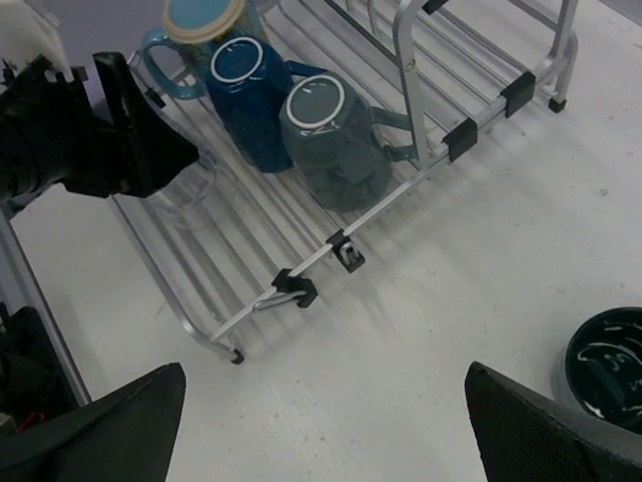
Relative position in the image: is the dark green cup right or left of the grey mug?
Right.

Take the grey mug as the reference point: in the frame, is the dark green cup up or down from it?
Down.

